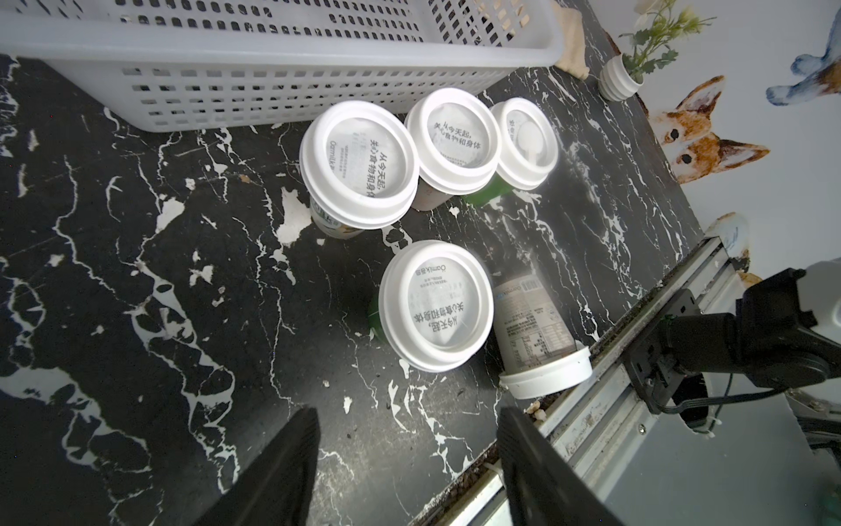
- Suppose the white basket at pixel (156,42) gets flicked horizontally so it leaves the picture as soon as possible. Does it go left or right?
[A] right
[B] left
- [B]
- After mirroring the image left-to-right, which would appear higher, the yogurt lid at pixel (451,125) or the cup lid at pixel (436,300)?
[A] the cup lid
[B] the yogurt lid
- [B]
